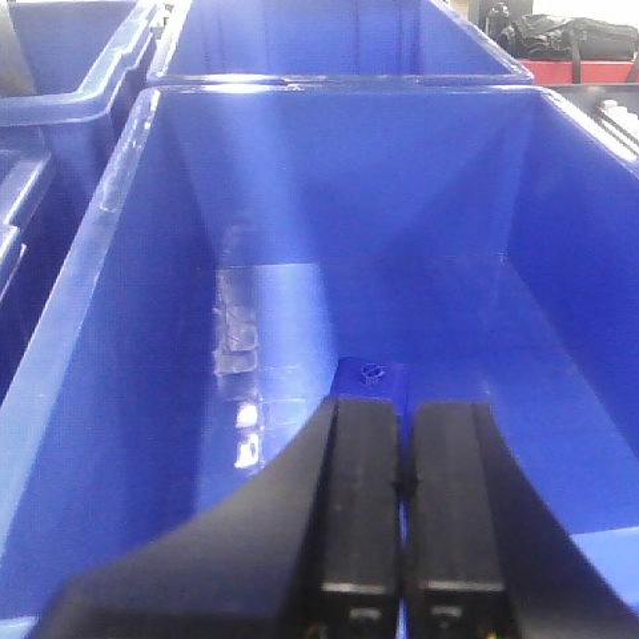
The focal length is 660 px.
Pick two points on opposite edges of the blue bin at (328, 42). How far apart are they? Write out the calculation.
Real size ≈ 33.8 cm
Edge pixels: (161, 42), (491, 42)
Size in the image = 491 − 161 = 330 px
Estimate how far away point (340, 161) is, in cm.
58.4
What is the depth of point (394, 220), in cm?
62.1
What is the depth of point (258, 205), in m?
0.594
